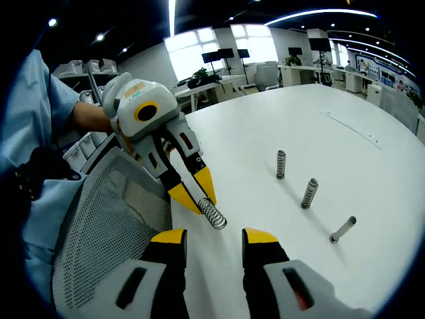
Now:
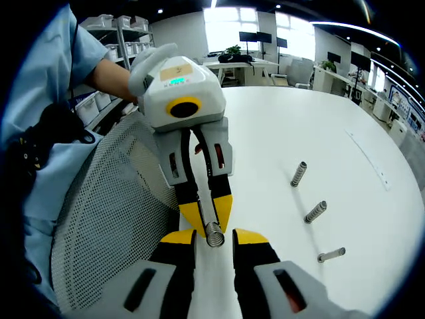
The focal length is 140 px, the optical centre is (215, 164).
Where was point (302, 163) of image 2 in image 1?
[279, 151]
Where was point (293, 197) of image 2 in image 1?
[283, 189]
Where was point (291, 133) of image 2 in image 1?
[266, 132]
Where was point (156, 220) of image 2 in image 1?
hidden
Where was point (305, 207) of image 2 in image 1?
[298, 194]
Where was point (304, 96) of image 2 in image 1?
[274, 94]
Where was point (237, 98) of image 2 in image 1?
[211, 115]
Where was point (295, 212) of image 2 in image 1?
[290, 202]
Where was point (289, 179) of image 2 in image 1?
[274, 173]
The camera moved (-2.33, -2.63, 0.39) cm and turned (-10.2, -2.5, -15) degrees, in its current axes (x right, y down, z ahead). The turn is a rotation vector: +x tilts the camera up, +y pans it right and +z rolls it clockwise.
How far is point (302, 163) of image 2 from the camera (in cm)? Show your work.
Same point in image 1: (279, 151)
Lens distortion: too large to triangulate
Depth by eye: about 20.8 cm
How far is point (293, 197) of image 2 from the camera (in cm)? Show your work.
Same point in image 1: (283, 189)
Lens distortion: too large to triangulate
Depth by eye: about 22.9 cm
